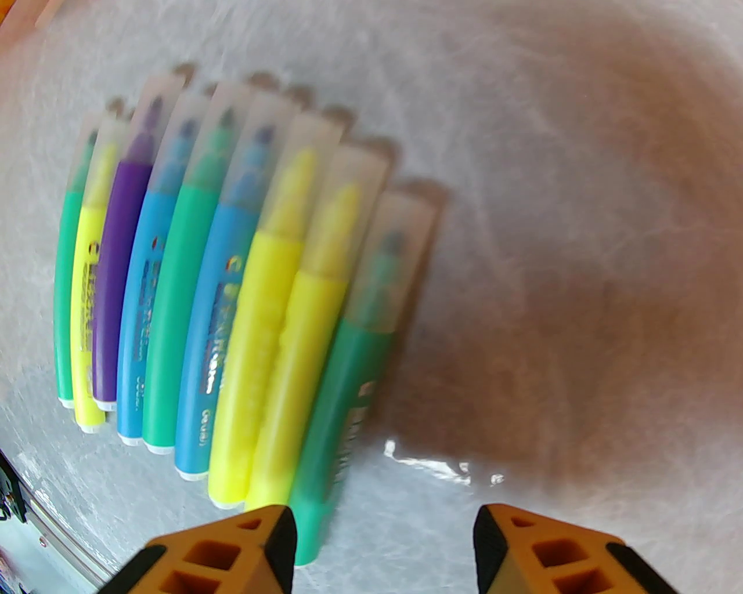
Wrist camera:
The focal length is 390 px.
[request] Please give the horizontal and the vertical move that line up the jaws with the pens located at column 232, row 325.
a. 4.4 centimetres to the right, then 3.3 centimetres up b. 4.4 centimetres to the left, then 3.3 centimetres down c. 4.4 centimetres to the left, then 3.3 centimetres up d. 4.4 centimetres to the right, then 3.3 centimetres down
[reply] c.
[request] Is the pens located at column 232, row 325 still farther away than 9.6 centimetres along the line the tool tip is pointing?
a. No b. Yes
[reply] a.
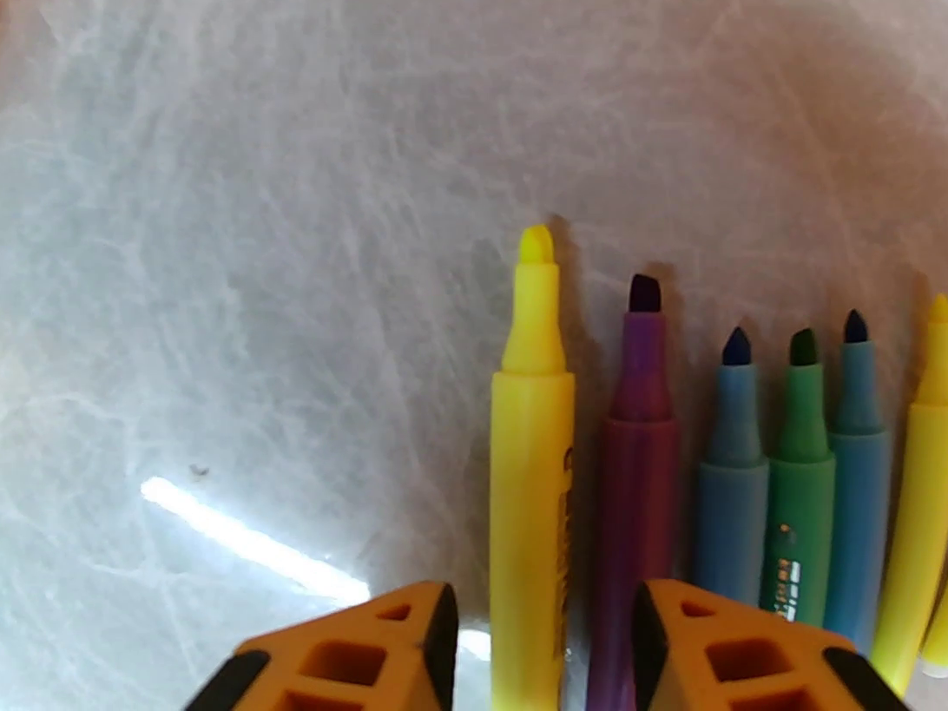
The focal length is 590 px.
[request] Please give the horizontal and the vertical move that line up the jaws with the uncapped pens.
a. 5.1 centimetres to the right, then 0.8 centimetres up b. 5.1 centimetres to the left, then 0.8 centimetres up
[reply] a.
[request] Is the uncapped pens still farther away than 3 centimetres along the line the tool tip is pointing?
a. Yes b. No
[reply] b.
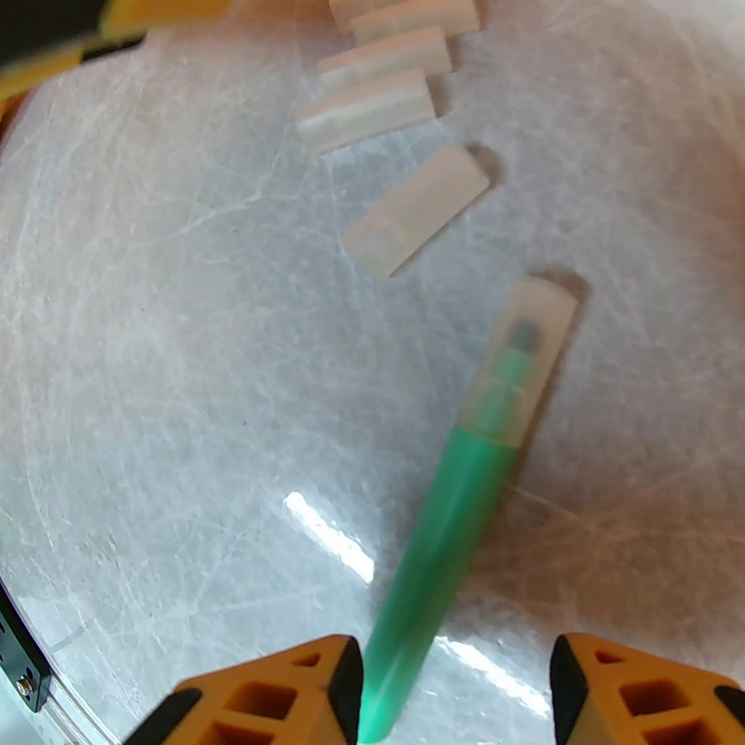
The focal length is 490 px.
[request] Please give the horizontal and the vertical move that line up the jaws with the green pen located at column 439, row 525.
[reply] 0.3 centimetres to the left, then 1.0 centimetres up
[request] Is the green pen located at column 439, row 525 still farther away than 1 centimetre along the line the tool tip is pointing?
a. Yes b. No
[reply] a.
